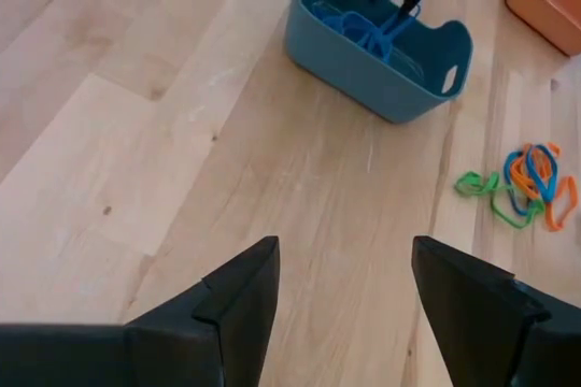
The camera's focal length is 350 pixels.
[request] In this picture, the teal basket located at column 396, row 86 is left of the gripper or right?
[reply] Right
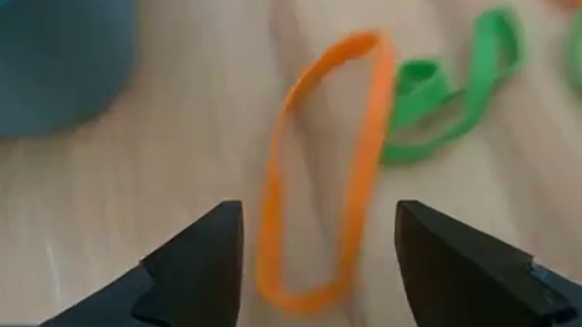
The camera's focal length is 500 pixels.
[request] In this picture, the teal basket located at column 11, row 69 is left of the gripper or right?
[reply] Left
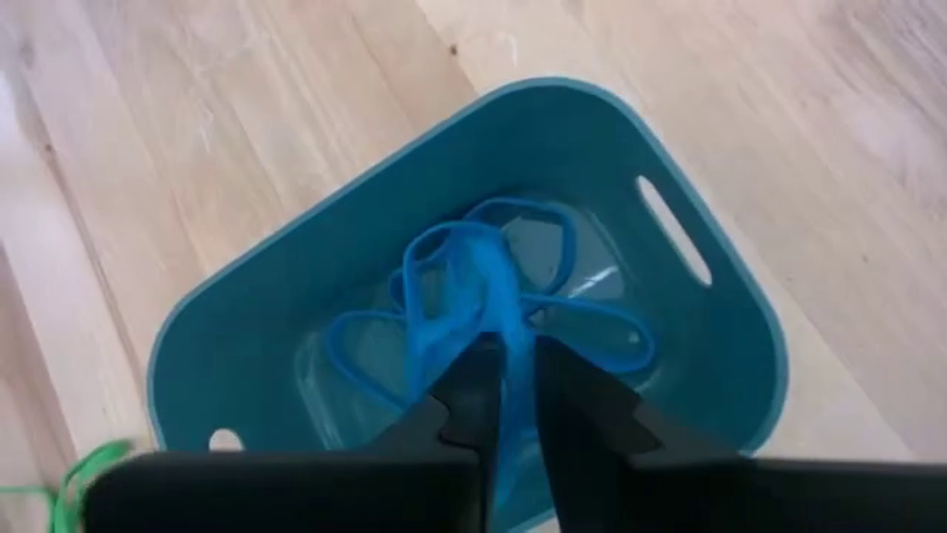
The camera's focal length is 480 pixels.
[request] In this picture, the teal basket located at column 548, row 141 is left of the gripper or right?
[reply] Right
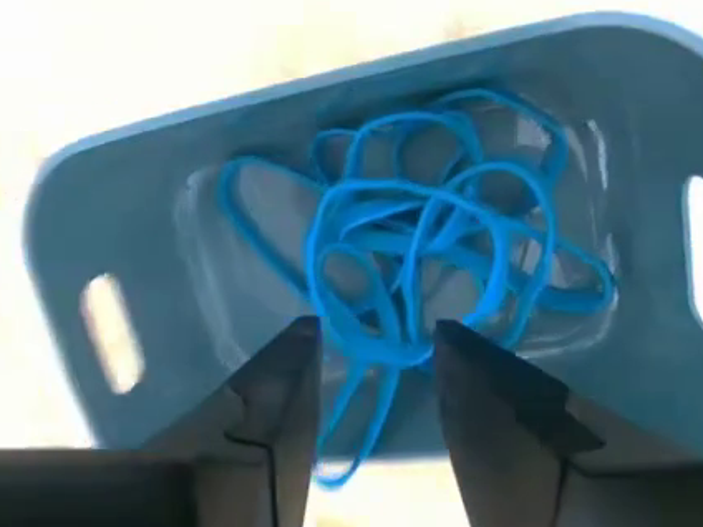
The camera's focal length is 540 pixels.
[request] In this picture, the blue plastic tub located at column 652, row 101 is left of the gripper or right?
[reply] Right
